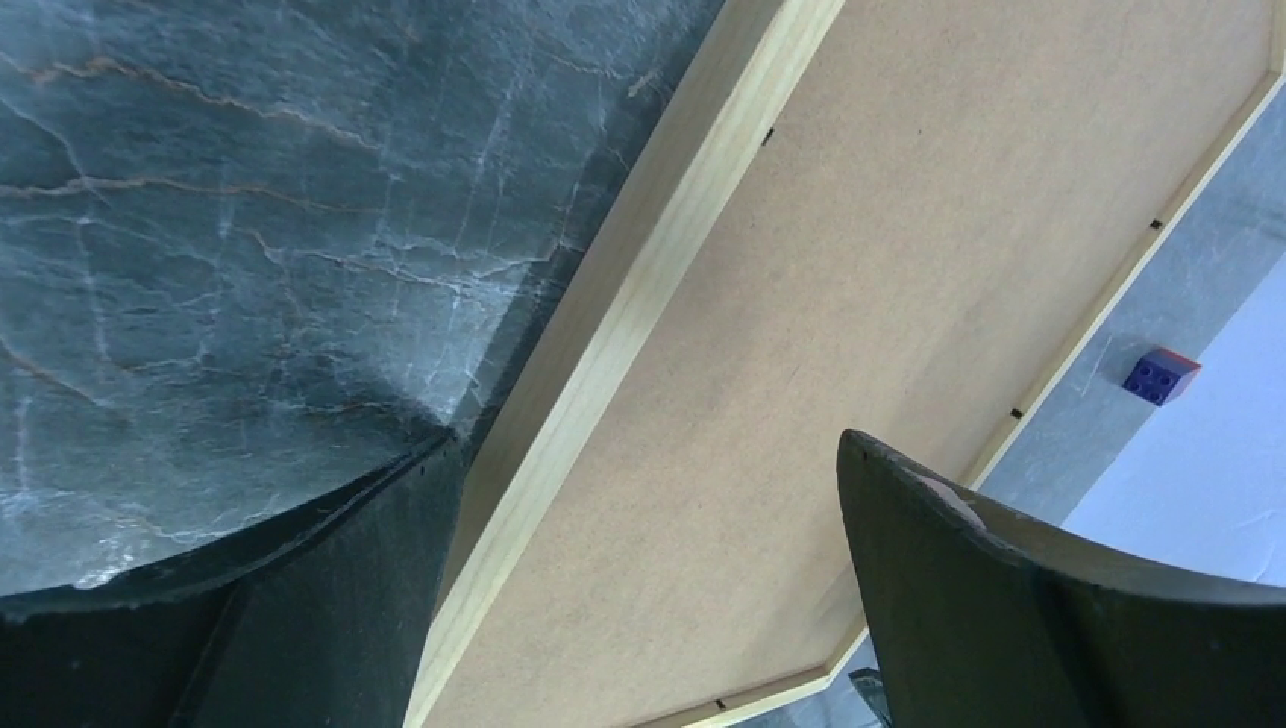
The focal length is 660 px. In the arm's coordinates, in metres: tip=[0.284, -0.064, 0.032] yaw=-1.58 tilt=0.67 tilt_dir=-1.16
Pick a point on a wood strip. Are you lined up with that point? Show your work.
Wood strip: pixel (765, 37)
Where the gripper would land if lowered straight down: (599, 404)
Offset right in the picture: about 0.037 m
Offset up in the picture: about 0.080 m
Picture right, in the arm's axes = (cos(yaw), sin(yaw)) = (cos(-1.58), sin(-1.58)) = (-0.009, -1.000)
Picture up, in the arm's axes = (-sin(yaw), cos(yaw)) = (1.000, -0.009)
Move = offset right * picture right + offset up * picture up = 0.037 * (-0.009, -1.000) + 0.080 * (1.000, -0.009) = (0.080, -0.038) m
Target = tip + move = (0.284, -0.064) + (0.080, -0.038) = (0.364, -0.102) m
Distance to move = sqrt(0.080^2 + (-0.038)^2) = 0.089 m
Lined up (within 0.02 m)? 0.089 >= 0.02, so no
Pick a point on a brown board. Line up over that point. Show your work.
Brown board: pixel (998, 128)
Where the gripper would land if lowered straight down: (599, 404)
Offset right in the picture: about 0.149 m
Offset up in the picture: about 0.042 m
Picture right, in the arm's axes = (cos(yaw), sin(yaw)) = (cos(-1.58), sin(-1.58)) = (-0.009, -1.000)
Picture up, in the arm's axes = (-sin(yaw), cos(yaw)) = (1.000, -0.009)
Move = offset right * picture right + offset up * picture up = 0.149 * (-0.009, -1.000) + 0.042 * (1.000, -0.009) = (0.041, -0.149) m
Target = tip + move = (0.284, -0.064) + (0.041, -0.149) = (0.325, -0.213) m
Distance to move = sqrt(0.041^2 + (-0.149)^2) = 0.155 m
Lined up before the move (within 0.02 m)? 0.155 >= 0.02, so no
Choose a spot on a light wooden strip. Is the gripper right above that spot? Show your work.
Light wooden strip: pixel (1212, 160)
Where the gripper would land if lowered straight down: (599, 404)
Offset right in the picture: about 0.367 m
Offset up in the picture: about -0.009 m, ignoring height (the point only appears above the landing spot because of the viewpoint)
Picture right, in the arm's axes = (cos(yaw), sin(yaw)) = (cos(-1.58), sin(-1.58)) = (-0.009, -1.000)
Picture up, in the arm's axes = (-sin(yaw), cos(yaw)) = (1.000, -0.009)
Move = offset right * picture right + offset up * picture up = 0.367 * (-0.009, -1.000) + (-0.009) * (1.000, -0.009) = (-0.012, -0.367) m
Target = tip + move = (0.284, -0.064) + (-0.012, -0.367) = (0.272, -0.431) m
Distance to move = sqrt((-0.012)^2 + (-0.367)^2) = 0.367 m
Lined up (within 0.02 m)? 0.367 >= 0.02, so no
